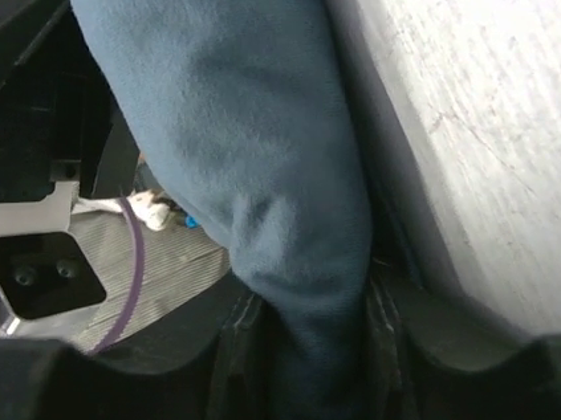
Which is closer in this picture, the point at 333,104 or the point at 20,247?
the point at 333,104

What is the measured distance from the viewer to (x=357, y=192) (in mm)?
106

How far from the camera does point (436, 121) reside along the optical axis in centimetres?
8.4

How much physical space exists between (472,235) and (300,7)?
0.179ft

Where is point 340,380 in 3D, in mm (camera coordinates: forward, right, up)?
(108, 12, -35)

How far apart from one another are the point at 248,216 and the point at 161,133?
0.025 metres

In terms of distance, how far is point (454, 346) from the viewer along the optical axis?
0.075 metres

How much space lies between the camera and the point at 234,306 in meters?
0.099

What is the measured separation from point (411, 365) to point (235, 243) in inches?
1.70

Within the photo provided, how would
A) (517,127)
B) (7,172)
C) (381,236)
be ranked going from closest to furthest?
(517,127) → (381,236) → (7,172)

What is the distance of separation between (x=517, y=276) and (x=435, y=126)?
2.7cm

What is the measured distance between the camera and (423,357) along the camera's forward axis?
75mm

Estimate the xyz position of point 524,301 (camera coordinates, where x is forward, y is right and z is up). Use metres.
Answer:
(0.080, 0.038, -0.014)

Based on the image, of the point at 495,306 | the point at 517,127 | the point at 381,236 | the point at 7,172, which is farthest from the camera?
the point at 7,172

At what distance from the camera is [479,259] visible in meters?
0.089

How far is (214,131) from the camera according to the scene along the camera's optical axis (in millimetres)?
100

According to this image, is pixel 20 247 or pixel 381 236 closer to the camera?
pixel 381 236

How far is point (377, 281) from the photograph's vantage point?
0.372 feet

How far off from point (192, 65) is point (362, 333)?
2.50 inches

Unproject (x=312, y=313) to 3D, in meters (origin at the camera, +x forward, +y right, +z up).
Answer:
(0.103, 0.006, -0.020)

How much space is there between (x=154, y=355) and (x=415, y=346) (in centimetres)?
3.8

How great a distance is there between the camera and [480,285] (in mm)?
93

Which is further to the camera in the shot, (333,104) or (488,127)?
(333,104)
